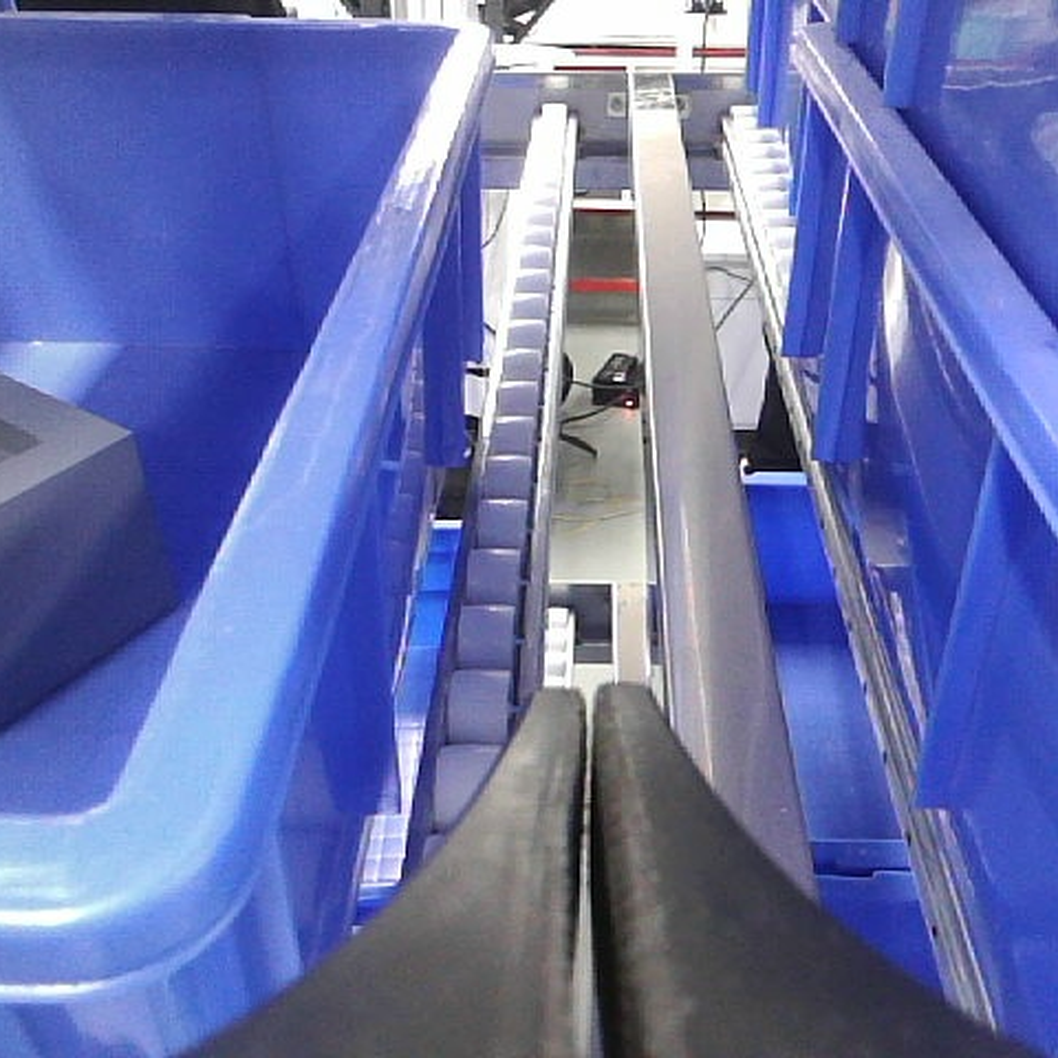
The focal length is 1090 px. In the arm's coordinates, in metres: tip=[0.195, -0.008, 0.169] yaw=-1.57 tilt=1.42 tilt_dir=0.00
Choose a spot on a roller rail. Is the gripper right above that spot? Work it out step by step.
Roller rail: pixel (510, 508)
Spot straight below the gripper: (576, 901)
Gap right in the picture ~ -0.025 m
Gap up in the picture ~ 0.342 m
Picture right, in the arm's axes = (cos(yaw), sin(yaw)) = (cos(-1.57), sin(-1.57)) = (0.001, -1.000)
Picture up, in the arm's axes = (-sin(yaw), cos(yaw)) = (1.000, 0.001)
Move = gap right * picture right + gap up * picture up = -0.025 * (0.001, -1.000) + 0.342 * (1.000, 0.001) = (0.342, 0.025) m
Target = tip + move = (0.195, -0.008) + (0.342, 0.025) = (0.537, 0.017) m
Length of the move = sqrt(0.342**2 + 0.025**2) = 0.343 m
Lined up (within 0.02 m)? 0.343 >= 0.02, so no
